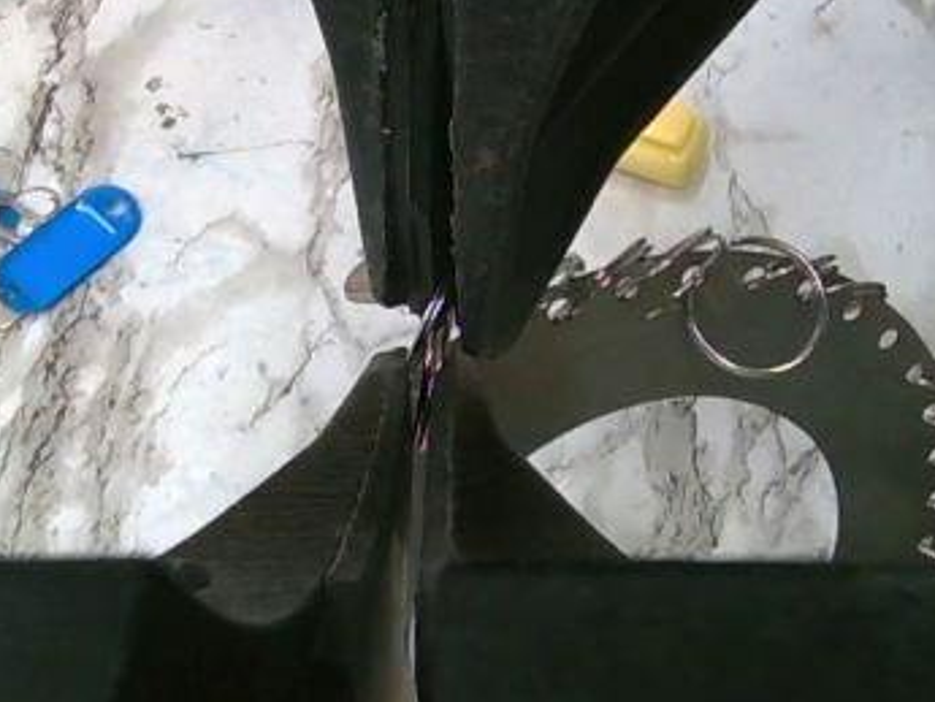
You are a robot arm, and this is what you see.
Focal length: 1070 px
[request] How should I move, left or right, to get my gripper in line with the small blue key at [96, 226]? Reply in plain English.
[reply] That's left.
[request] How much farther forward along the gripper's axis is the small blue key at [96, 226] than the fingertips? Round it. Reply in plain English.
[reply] Approx. 13 centimetres.
